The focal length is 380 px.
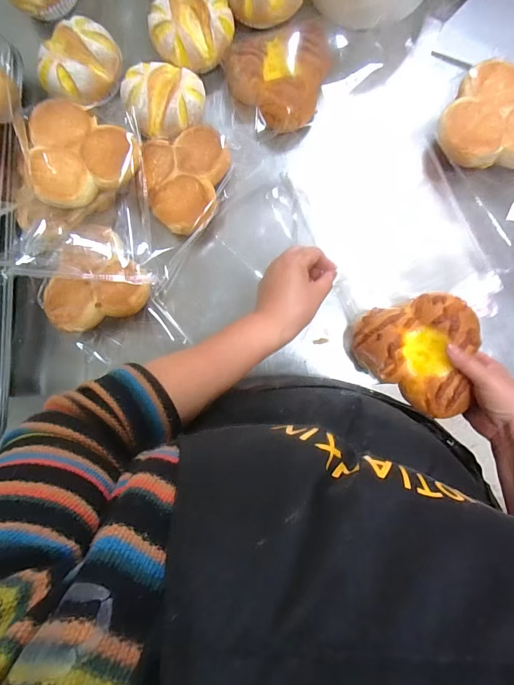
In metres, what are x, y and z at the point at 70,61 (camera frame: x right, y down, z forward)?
(-0.265, -0.400, 0.543)

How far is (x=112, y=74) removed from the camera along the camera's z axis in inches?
22.07

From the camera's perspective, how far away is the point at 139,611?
135mm

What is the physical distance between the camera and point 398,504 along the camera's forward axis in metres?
0.20

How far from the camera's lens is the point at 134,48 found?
60.9 centimetres

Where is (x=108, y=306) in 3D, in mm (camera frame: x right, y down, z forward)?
(-198, -48, 509)

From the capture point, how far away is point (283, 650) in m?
0.13

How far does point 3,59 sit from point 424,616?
0.77 metres

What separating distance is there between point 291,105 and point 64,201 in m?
0.33

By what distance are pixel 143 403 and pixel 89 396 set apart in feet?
0.13

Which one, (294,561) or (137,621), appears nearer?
(137,621)

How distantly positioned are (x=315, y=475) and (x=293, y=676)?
0.08 m

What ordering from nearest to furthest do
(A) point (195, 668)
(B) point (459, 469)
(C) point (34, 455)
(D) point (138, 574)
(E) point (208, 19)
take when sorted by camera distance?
(A) point (195, 668)
(D) point (138, 574)
(C) point (34, 455)
(B) point (459, 469)
(E) point (208, 19)

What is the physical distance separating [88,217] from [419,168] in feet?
1.57

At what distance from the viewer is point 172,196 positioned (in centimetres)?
52.1

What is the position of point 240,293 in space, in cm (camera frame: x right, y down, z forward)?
(-2.3, -6.9, 54.0)

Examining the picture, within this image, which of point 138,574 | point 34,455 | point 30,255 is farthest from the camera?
point 30,255

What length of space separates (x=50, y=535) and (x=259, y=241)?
0.45 metres

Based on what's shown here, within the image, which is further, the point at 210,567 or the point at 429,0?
the point at 429,0

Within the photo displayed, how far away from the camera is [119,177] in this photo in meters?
0.51

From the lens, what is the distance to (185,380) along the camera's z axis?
33.2 centimetres

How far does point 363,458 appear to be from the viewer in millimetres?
218
